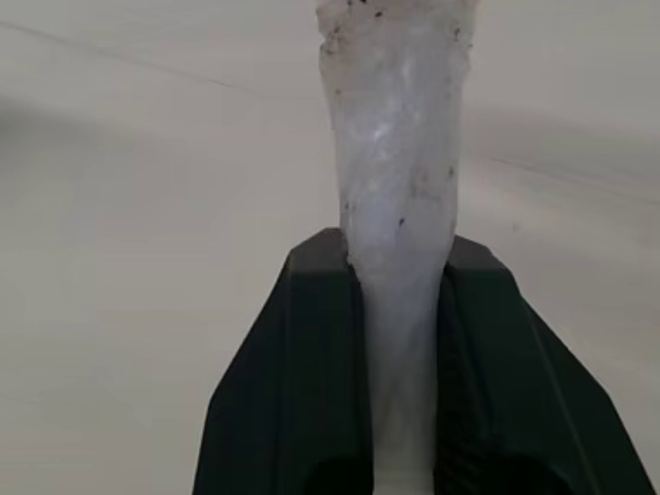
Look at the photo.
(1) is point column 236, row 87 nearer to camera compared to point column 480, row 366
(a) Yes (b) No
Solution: b
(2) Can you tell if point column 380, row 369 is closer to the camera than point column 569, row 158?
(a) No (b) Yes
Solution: b
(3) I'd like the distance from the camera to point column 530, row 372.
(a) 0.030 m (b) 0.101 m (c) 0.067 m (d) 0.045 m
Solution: c
